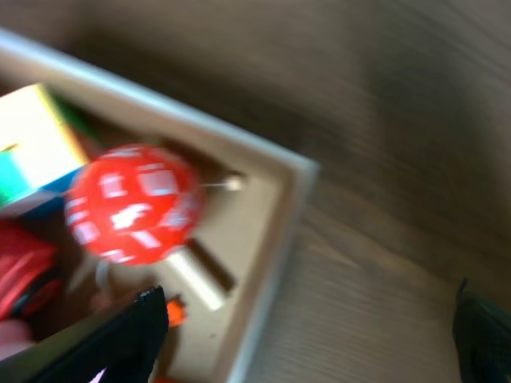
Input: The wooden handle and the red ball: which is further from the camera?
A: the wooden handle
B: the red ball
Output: A
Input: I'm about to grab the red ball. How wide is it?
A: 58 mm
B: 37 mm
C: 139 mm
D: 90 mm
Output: A
